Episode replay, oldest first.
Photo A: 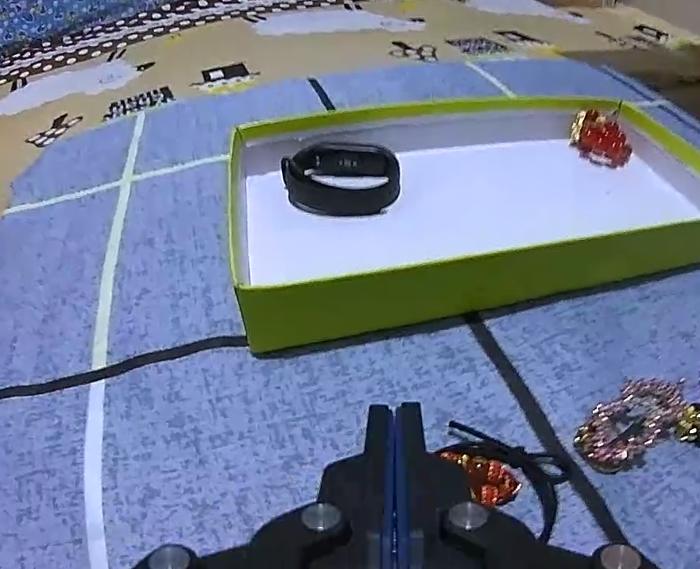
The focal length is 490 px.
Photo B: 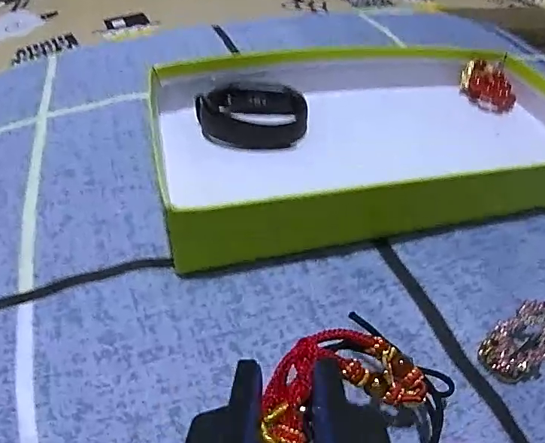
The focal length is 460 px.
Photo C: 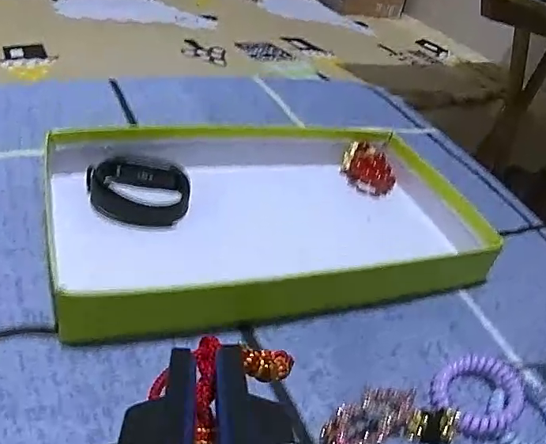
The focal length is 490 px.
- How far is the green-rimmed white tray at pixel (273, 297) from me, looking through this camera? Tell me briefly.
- About 23.5 centimeters from the camera.
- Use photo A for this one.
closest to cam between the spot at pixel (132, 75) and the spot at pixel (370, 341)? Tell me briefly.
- The spot at pixel (370, 341), it seems.
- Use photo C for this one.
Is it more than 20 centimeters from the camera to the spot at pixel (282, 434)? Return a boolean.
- false
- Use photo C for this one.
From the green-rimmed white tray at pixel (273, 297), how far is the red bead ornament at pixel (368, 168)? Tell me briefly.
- Looks like 17.8 centimeters.
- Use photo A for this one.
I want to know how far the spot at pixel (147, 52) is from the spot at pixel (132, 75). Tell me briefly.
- roughly 15.4 centimeters
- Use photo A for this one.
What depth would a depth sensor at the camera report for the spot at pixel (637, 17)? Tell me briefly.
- 105.7 centimeters from the camera.
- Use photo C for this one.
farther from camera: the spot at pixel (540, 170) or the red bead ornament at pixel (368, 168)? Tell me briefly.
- The spot at pixel (540, 170) lies farther out.
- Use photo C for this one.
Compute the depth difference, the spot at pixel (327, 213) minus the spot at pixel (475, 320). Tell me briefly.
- Something like 5.2 centimeters.
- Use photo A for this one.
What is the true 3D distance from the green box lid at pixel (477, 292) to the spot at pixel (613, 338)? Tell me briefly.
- About 6.3 centimeters, straight-line.
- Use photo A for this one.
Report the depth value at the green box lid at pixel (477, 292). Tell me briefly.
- 18.9 centimeters from the camera.
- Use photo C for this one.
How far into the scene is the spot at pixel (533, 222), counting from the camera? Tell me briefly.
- Close to 41.6 centimeters.
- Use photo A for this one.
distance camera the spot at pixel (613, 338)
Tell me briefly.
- The depth is 18.4 centimeters.
